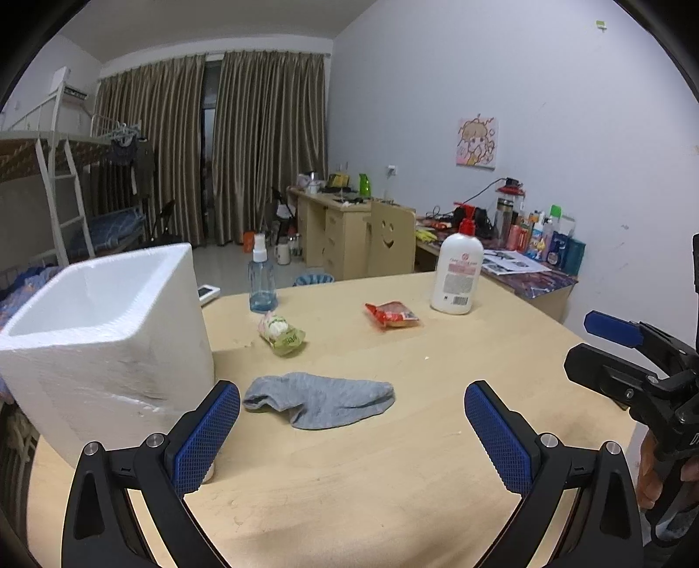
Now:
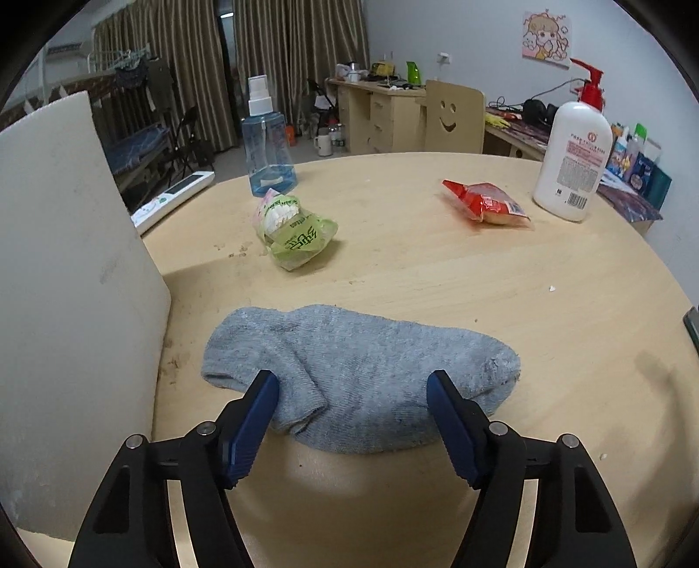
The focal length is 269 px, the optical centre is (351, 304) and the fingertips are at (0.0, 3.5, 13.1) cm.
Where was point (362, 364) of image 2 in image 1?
[319, 394]
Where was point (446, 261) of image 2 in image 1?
[363, 349]
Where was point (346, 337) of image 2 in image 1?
[311, 384]
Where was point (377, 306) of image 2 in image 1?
[325, 372]
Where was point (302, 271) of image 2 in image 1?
[288, 356]
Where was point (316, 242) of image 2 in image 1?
[296, 341]
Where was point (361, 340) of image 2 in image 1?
[318, 385]
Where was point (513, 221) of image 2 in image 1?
[407, 323]
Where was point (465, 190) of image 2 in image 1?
[376, 309]
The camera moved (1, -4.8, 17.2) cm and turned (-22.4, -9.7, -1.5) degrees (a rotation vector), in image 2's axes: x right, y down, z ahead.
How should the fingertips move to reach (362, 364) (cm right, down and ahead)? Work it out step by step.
Match in image 1: (319, 394)
Lens distortion: too large to triangulate
Depth ≈ 12.7 cm
Right of the camera = (x - centre x) · depth / focal length = (362 - 351) · 12.7 / 269 = 0.5 cm
Down from the camera = (y - centre y) · depth / focal length = (364 - 304) · 12.7 / 269 = 2.8 cm
From the fingertips = (right, down, depth) - fingertips = (0.5, 2.8, 12.7) - (0.0, 3.5, 13.1) = (0.5, -0.7, -0.4) cm
Is that point where the fingertips would close? yes
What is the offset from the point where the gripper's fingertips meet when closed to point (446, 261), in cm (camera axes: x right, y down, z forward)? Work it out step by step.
Match in image 1: (363, 349)
Lens distortion: too large to triangulate
Depth ≈ 18.4 cm
Right of the camera ≈ 6.9 cm
Down from the camera ≈ -3.1 cm
From the fingertips = (right, down, depth) - fingertips = (6.9, -3.1, 18.4) - (0.0, 3.5, 13.1) = (6.9, -6.6, 5.3) cm
Is that point where the fingertips would close? no
